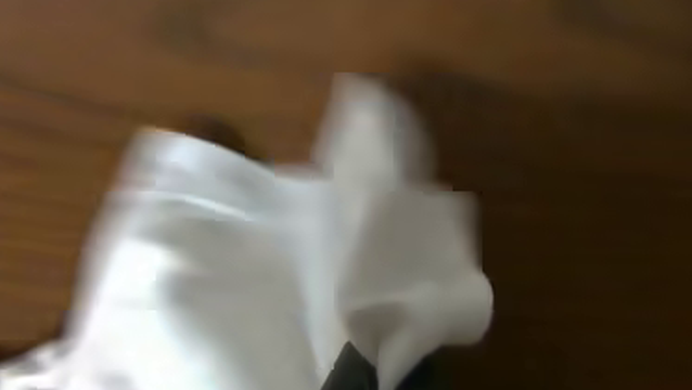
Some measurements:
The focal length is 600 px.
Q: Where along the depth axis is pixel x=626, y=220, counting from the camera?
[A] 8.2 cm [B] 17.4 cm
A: [B] 17.4 cm
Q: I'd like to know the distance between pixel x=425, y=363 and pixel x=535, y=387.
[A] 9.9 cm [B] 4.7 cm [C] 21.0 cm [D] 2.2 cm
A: [A] 9.9 cm
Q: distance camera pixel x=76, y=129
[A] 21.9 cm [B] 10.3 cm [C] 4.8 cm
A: [A] 21.9 cm
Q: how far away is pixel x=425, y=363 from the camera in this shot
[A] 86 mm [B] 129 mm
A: [A] 86 mm
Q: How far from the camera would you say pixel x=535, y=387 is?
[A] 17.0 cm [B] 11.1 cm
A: [A] 17.0 cm
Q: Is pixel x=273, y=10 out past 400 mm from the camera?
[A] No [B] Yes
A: [A] No
